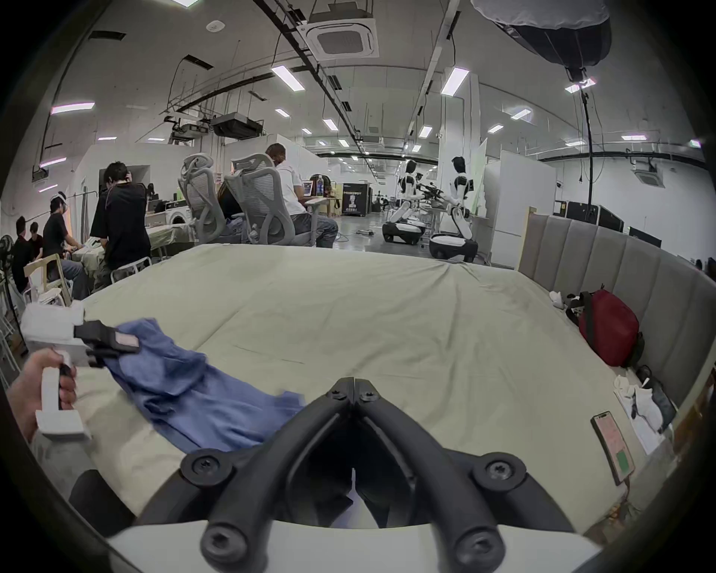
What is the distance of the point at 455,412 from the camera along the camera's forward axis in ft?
0.840

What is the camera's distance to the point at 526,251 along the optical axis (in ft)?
2.971

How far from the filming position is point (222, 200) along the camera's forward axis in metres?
1.412

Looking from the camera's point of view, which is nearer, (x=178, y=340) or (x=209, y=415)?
(x=209, y=415)

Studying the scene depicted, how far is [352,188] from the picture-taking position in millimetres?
6833

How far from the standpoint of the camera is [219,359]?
0.315 metres

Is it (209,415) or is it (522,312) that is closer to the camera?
(209,415)

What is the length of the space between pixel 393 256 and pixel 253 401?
890 mm

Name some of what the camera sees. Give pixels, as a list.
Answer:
- red bag (608, 329)
- phone (613, 447)

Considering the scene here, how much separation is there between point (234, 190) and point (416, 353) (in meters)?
1.440

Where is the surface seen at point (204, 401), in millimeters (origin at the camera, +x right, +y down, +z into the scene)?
(-222, 166, 224)

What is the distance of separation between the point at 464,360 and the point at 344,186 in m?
7.494

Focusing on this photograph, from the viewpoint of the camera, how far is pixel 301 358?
1.143ft

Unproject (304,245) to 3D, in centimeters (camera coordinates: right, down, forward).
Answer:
(-40.4, -31.3, 156.0)

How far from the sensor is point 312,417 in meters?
0.072

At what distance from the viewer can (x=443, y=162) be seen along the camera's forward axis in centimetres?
475.3

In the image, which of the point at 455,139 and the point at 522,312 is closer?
the point at 522,312

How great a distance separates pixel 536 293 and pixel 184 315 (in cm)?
123.3
